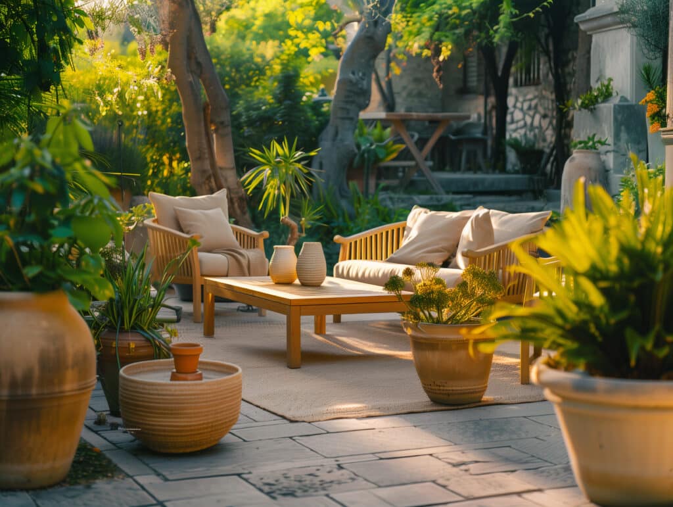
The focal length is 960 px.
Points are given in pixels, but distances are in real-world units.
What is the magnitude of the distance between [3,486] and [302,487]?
36.4 inches

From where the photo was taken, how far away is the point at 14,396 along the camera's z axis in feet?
9.48

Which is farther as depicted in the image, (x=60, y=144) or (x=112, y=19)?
(x=112, y=19)

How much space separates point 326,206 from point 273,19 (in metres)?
12.7

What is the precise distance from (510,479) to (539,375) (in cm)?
57

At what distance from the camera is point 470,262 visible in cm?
578

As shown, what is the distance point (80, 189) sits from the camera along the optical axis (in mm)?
4465

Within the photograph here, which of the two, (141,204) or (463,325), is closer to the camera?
(463,325)

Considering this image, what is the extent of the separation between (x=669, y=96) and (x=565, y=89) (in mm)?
8820

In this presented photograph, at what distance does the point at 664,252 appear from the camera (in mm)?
2631

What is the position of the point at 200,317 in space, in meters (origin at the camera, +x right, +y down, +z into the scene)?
(-0.99, 0.47, 7.00)

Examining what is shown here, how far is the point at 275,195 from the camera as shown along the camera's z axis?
25.7 ft

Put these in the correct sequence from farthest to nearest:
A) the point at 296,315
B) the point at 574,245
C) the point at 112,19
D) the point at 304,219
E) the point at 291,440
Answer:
the point at 112,19 → the point at 304,219 → the point at 296,315 → the point at 291,440 → the point at 574,245

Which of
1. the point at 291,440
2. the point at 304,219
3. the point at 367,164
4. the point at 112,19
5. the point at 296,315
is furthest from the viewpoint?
the point at 367,164

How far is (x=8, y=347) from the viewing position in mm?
2875

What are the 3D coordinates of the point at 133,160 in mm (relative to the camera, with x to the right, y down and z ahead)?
(-2133, -979, 10117)

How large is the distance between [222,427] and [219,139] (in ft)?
21.7

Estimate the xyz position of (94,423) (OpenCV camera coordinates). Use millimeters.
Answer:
(-979, 690, 3912)

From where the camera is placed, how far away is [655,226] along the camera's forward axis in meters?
2.69

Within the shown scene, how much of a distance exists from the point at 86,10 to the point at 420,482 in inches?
241

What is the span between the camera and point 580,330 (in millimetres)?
2740

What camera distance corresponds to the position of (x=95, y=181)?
9.53ft

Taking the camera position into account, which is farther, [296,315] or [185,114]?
[185,114]
